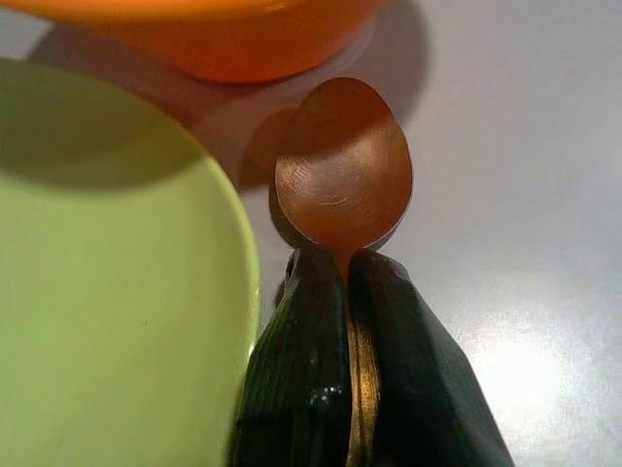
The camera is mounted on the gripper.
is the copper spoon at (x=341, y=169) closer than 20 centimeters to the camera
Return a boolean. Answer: True
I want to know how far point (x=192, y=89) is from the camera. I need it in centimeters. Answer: It's roughly 14.6 centimeters from the lens.
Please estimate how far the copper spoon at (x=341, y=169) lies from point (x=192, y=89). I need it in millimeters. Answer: About 71 millimeters apart.
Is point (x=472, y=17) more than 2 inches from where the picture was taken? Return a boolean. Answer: True
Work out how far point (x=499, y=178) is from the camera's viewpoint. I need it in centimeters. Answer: Around 12.2 centimeters.
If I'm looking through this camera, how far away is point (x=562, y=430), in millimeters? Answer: Approximately 95 millimeters.
